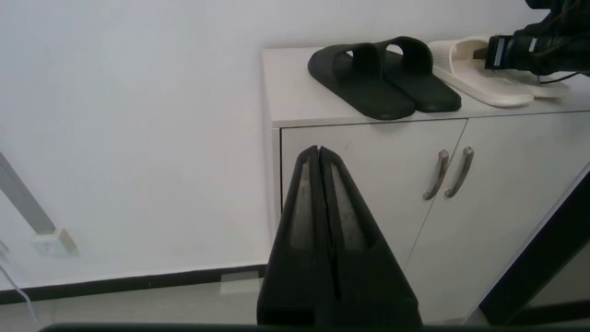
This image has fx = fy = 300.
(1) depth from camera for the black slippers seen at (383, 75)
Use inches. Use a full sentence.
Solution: The distance between the lens and the black slippers seen at (383, 75) is 14.1in.
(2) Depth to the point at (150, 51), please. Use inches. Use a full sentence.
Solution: In camera coordinates, the point at (150, 51) has a depth of 18.9in.
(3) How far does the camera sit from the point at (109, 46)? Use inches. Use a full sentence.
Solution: Looking through the camera, the point at (109, 46) is about 18.4in away.
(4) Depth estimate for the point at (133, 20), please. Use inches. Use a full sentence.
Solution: Relative to the camera, the point at (133, 20) sits at a depth of 17.8in.
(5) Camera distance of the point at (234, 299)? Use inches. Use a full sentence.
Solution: The point at (234, 299) appears at a camera distance of 32.5in.
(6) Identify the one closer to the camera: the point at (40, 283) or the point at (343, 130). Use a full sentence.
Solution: Of the point at (343, 130) and the point at (40, 283), the one nearer the lens is the point at (343, 130).
